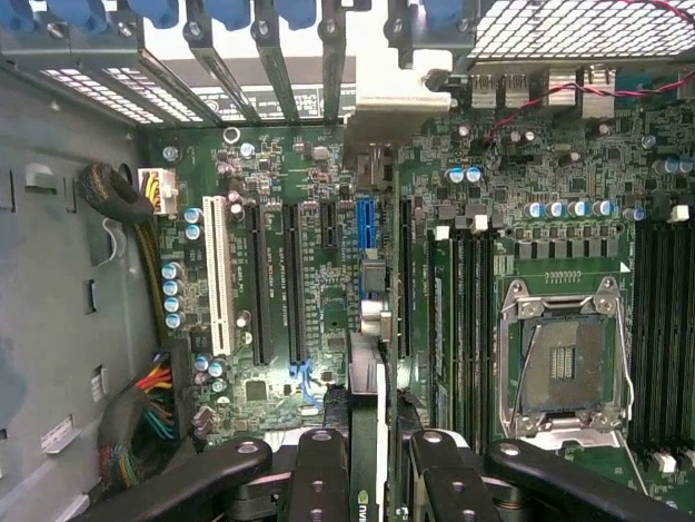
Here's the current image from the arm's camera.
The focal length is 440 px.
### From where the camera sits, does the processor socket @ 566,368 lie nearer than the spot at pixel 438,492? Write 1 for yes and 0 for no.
0

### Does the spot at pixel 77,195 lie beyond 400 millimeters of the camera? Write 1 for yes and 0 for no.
0

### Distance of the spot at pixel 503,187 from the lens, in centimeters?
24.9 centimeters

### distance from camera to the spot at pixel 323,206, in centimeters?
23.5 centimeters

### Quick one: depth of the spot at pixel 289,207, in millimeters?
236 millimeters

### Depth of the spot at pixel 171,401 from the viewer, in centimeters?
22.8 centimeters

